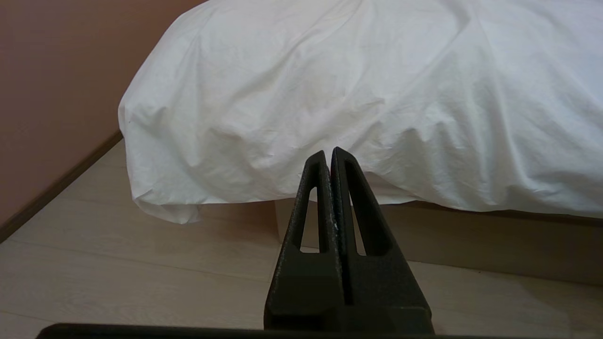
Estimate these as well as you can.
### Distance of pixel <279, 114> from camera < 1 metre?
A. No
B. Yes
B

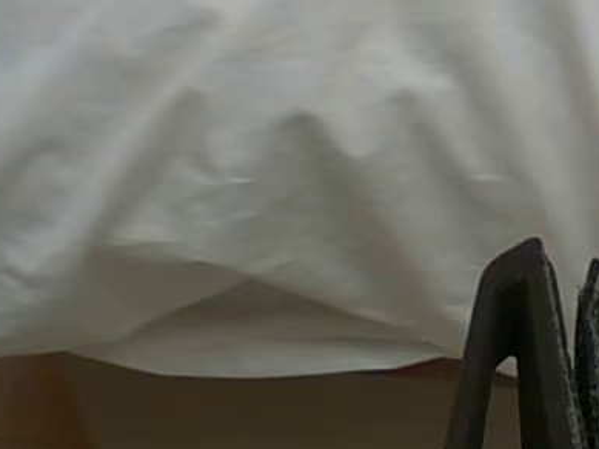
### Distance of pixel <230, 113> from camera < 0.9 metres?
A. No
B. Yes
B

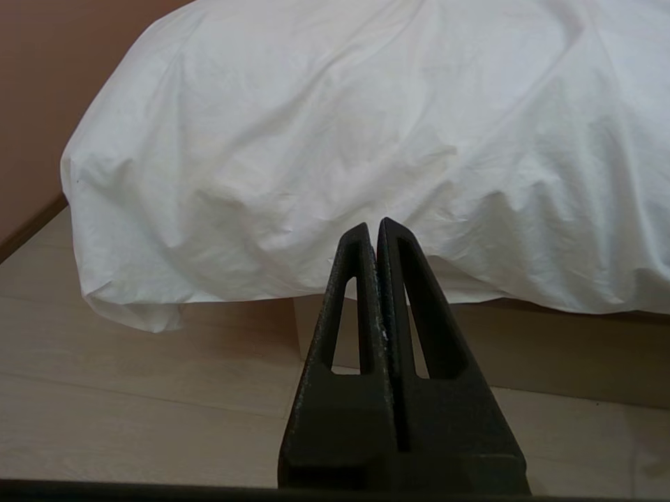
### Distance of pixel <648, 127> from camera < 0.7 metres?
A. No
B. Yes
B

